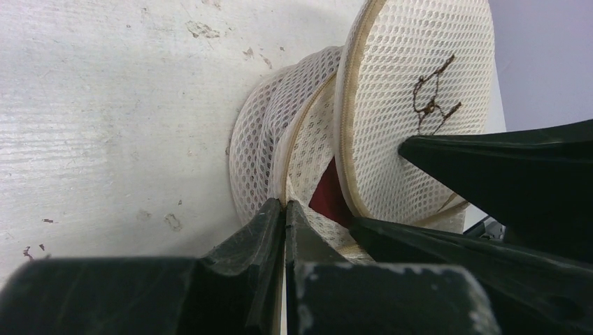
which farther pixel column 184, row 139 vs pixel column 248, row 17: pixel column 248, row 17
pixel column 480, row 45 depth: 18.7 centimeters
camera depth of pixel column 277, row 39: 23.6 centimeters
